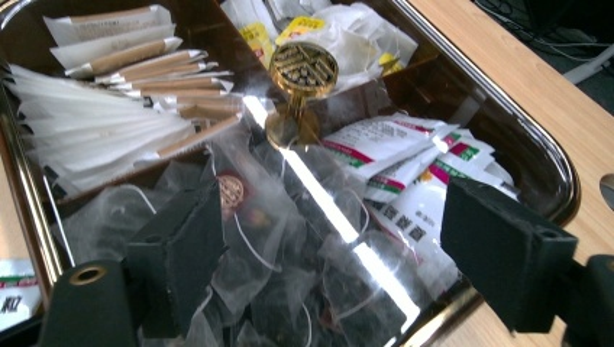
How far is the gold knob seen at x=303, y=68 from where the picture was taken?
Roughly 0.148 m
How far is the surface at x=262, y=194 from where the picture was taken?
Roughly 0.146 m
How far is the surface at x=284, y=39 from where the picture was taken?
Roughly 0.213 m
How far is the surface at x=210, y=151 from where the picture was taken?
Roughly 0.155 m
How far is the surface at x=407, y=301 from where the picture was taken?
Roughly 0.135 m
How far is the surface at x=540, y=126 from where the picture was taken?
Roughly 0.180 m
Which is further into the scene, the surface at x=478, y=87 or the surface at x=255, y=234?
The surface at x=478, y=87
